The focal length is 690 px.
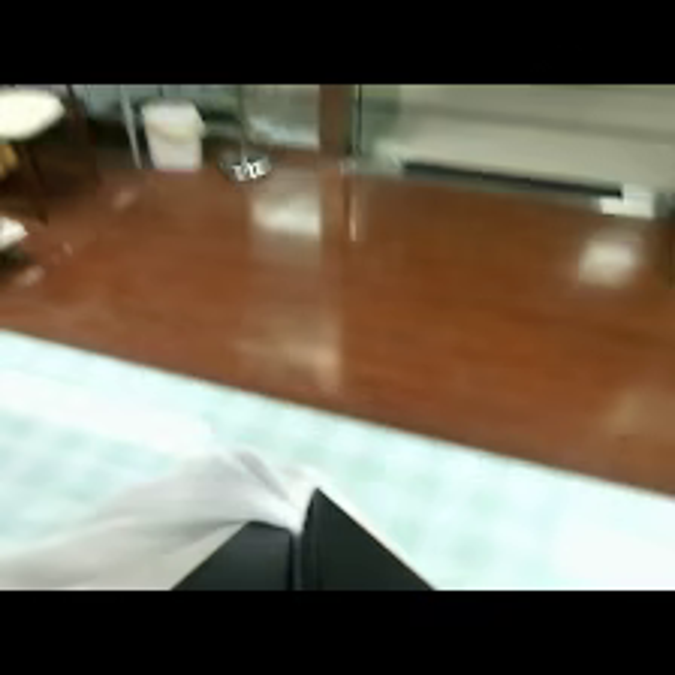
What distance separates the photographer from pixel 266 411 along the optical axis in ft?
3.162

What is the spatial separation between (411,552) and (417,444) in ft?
0.541

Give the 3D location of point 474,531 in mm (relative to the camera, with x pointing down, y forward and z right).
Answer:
(183, 804, 211)

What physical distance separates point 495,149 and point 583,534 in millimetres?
1306

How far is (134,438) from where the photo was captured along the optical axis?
0.945m

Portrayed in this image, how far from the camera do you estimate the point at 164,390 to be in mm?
1008

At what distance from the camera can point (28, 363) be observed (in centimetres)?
106.7

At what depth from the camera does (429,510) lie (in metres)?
0.828

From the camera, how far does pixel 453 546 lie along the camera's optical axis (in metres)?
0.791

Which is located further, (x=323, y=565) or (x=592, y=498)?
(x=592, y=498)

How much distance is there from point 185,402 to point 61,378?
8.08 inches

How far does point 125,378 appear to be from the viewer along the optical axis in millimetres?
1033

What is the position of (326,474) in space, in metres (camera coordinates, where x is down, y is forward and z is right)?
(0.127, 0.878, 0.043)

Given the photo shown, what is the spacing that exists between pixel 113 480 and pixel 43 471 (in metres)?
0.095

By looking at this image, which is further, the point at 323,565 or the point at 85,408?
the point at 85,408

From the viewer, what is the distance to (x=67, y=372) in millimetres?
1051

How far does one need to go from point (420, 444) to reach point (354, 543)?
77.1cm

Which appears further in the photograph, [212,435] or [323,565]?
[212,435]

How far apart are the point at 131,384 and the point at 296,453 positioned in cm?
28.7

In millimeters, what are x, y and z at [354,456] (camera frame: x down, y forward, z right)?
(106, 894, 79)

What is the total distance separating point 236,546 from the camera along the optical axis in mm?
150
